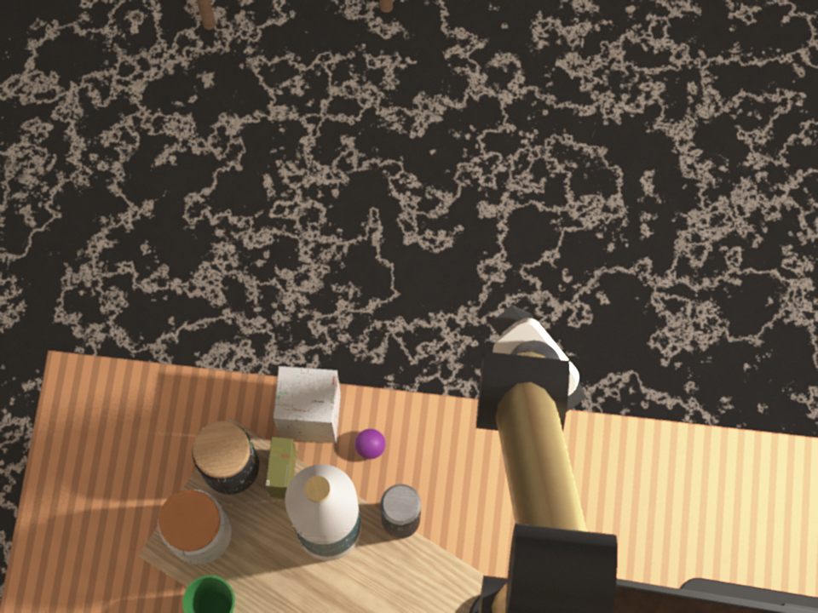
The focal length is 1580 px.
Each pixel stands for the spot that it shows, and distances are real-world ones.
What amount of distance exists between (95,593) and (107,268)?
3.906ft

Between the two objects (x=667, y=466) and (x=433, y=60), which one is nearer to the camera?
(x=667, y=466)

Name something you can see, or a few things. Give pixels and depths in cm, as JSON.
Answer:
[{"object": "jar", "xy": [194, 526], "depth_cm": 204.6}]

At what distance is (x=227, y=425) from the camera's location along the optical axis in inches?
81.87

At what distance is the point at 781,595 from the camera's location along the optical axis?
213.6 centimetres

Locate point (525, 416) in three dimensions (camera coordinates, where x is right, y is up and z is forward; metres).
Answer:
(0.111, -0.105, 1.506)

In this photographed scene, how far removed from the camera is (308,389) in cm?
208.8

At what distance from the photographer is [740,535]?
2.169 meters

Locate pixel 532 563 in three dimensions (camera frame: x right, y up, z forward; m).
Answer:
(0.103, -0.213, 1.313)

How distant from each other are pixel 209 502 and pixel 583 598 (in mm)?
847

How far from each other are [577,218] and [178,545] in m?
1.462

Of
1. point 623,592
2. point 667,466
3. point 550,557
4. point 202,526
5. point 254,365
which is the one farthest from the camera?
point 254,365

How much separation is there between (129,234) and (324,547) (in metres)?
1.378

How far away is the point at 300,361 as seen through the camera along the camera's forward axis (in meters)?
3.167

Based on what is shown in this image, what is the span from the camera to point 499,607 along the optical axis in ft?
5.743

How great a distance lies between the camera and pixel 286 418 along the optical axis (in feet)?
6.814

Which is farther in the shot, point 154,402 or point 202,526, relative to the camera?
point 154,402

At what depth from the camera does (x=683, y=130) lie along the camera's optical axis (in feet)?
10.872
